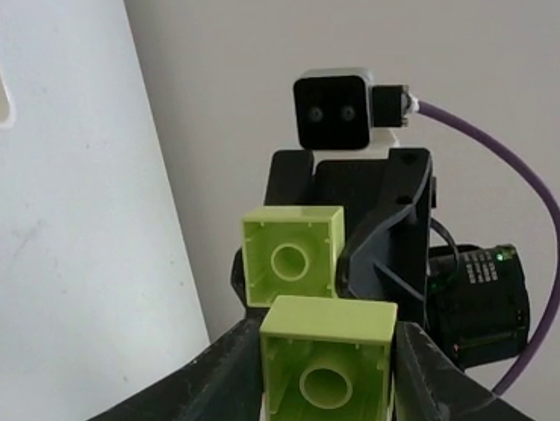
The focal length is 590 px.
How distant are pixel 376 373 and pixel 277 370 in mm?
23

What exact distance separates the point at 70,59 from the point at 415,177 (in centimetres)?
44.7

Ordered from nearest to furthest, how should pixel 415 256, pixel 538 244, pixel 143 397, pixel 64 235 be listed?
1. pixel 143 397
2. pixel 415 256
3. pixel 64 235
4. pixel 538 244

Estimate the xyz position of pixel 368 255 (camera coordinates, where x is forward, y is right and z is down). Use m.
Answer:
(0.220, 0.033, 0.017)

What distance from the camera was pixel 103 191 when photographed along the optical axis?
61.1 cm

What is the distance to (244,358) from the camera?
119 millimetres

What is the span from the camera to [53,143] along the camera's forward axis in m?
0.550

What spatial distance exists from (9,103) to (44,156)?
0.623 feet

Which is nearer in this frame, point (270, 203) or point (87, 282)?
point (270, 203)

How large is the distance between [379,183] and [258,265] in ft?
0.412

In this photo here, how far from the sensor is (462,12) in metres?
0.731

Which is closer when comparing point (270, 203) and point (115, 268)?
point (270, 203)

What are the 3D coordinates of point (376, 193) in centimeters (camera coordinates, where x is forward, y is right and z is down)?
(29.1, 4.8, -0.8)

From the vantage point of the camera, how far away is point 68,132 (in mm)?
579

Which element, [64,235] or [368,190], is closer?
[368,190]

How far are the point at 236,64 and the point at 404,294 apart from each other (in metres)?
0.594

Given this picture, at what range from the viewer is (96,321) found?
1.770ft

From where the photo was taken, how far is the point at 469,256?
0.336 meters

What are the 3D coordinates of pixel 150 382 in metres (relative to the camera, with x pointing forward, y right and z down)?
(0.602, -0.129, 0.173)

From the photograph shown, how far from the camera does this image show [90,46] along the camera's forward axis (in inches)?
26.09

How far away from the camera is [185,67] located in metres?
0.810

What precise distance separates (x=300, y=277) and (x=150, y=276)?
50.1 centimetres

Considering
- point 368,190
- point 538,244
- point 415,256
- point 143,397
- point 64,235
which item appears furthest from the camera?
point 538,244
